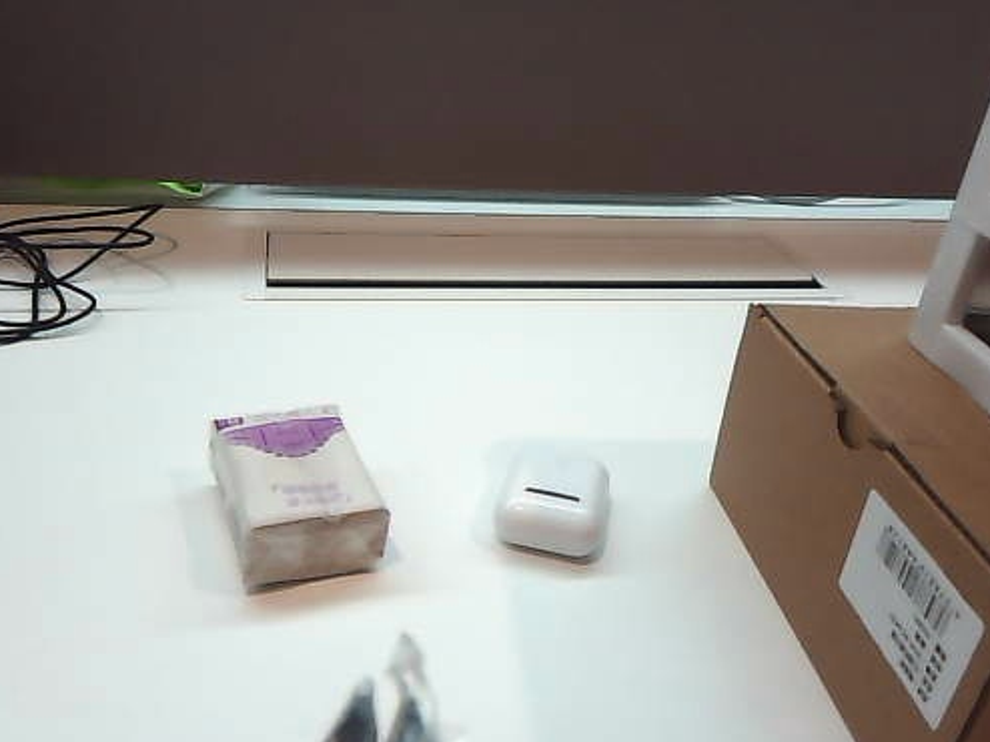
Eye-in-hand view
Quick check: fingertips to the small white case @ <554, 504>, along the approach axis, how far?
=> Roughly 0.212 m.
Quick check: fingertips to the purple label @ <287, 436>, along the approach axis, how far?
=> Roughly 0.236 m.
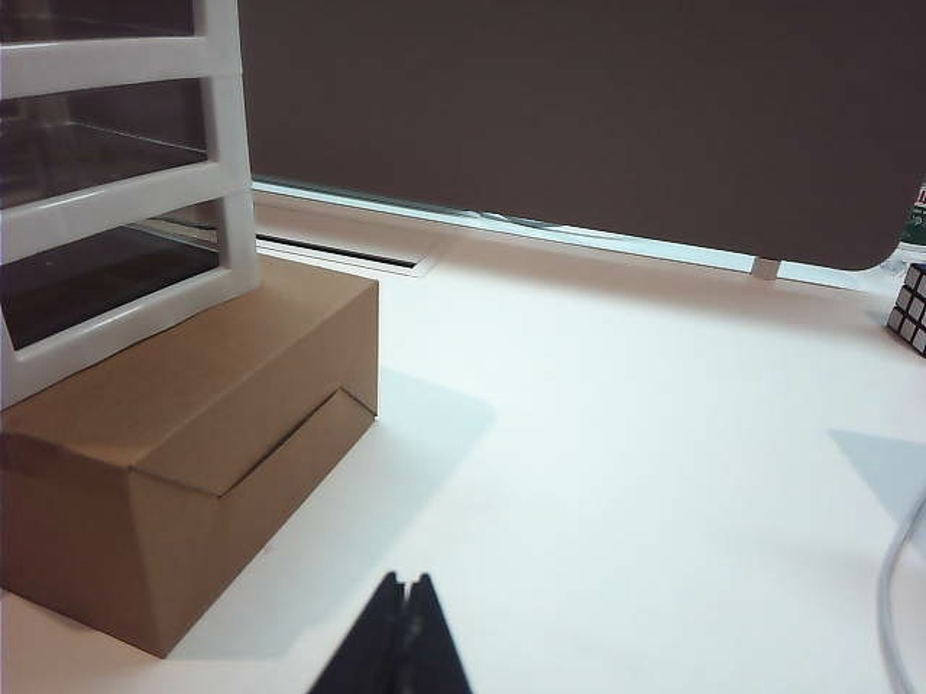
Quick check: fingertips to the box @ <175, 450>, along the approach axis, how far?
=> Roughly 0.111 m.
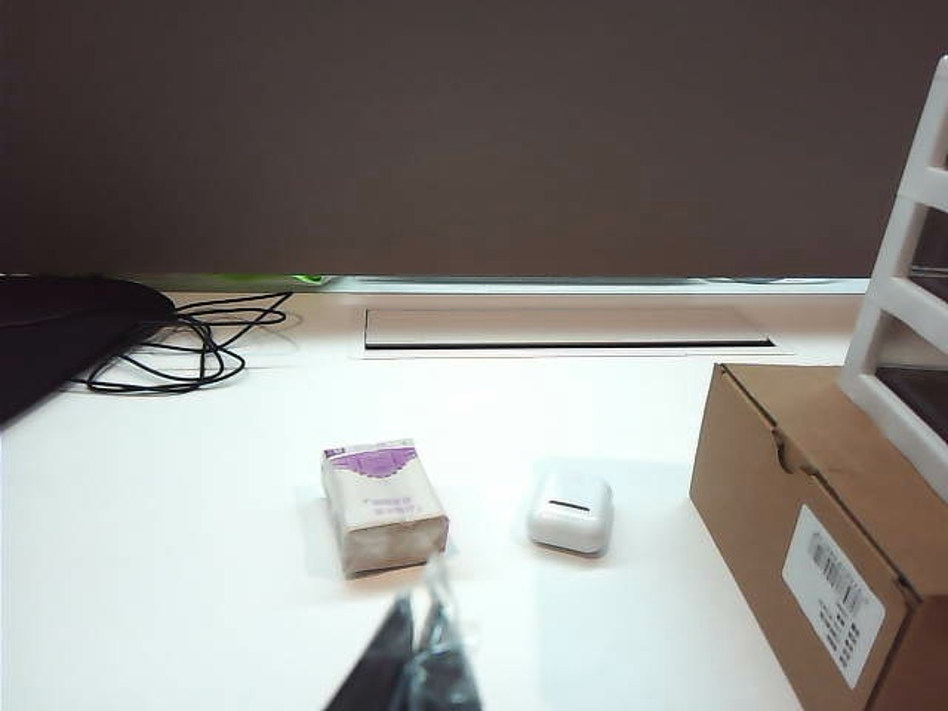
Quick check: fingertips to the purple label @ <375, 462>, along the approach axis, how far?
=> Roughly 0.229 m.
